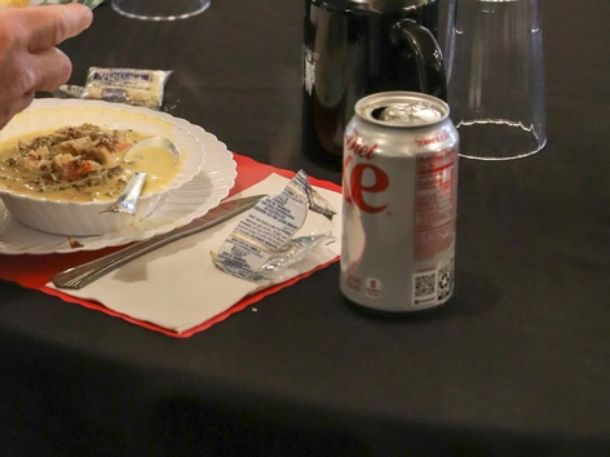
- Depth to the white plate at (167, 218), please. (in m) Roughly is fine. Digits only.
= 1.8
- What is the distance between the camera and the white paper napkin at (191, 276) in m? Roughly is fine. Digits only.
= 1.7
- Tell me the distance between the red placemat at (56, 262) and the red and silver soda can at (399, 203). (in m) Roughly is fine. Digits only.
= 0.2
